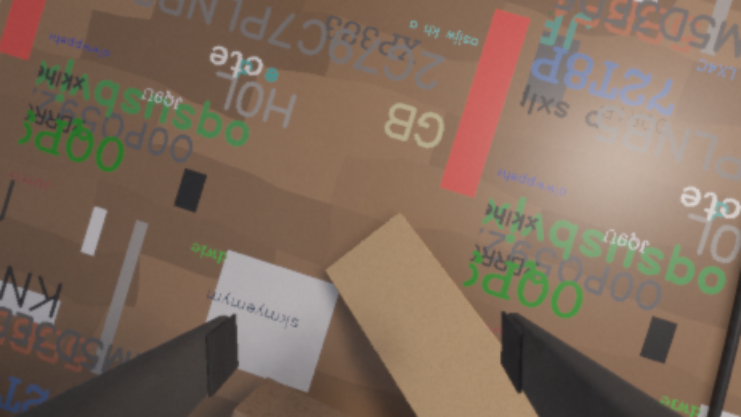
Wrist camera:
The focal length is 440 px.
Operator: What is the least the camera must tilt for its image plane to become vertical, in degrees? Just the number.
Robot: 83
